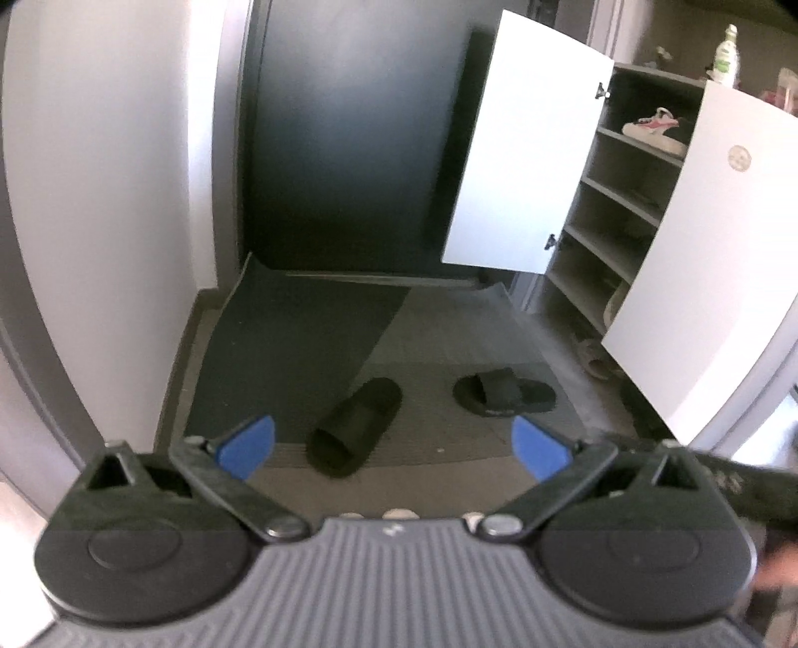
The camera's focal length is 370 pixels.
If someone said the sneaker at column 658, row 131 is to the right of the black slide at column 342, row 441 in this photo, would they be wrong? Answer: No
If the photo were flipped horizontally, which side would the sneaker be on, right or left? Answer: Left
